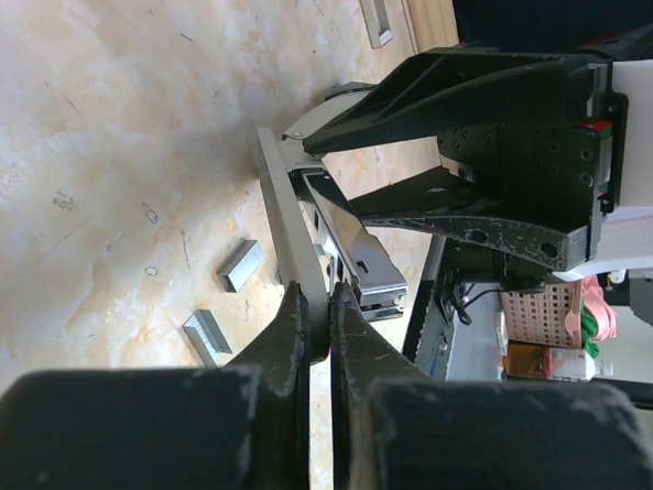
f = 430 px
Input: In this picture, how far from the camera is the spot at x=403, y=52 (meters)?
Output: Roughly 0.499 m from the viewpoint.
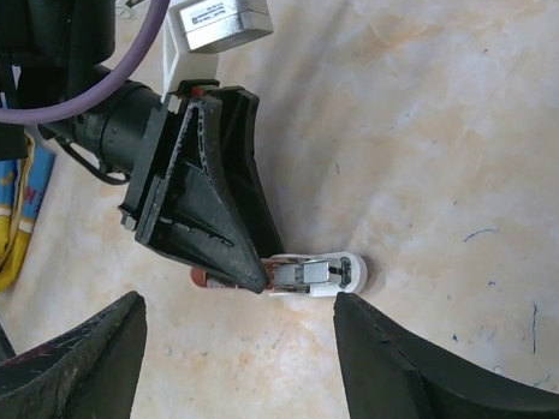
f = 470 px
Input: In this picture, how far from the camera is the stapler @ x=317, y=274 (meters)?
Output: Roughly 0.296 m from the viewpoint.
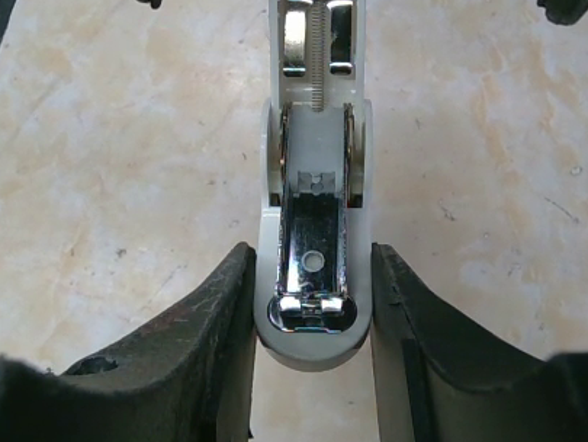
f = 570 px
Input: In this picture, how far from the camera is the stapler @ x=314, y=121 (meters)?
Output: Roughly 0.139 m from the viewpoint.
